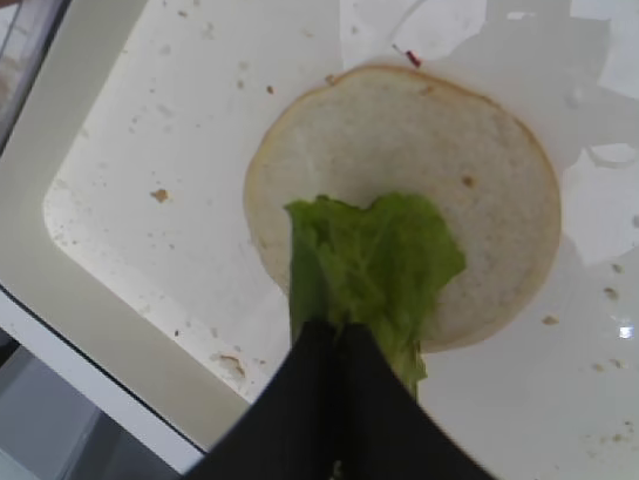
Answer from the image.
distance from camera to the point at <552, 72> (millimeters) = 153
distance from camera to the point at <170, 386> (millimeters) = 233
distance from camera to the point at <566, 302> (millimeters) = 182
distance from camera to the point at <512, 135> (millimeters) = 153
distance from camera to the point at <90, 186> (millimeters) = 218
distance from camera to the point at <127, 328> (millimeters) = 235
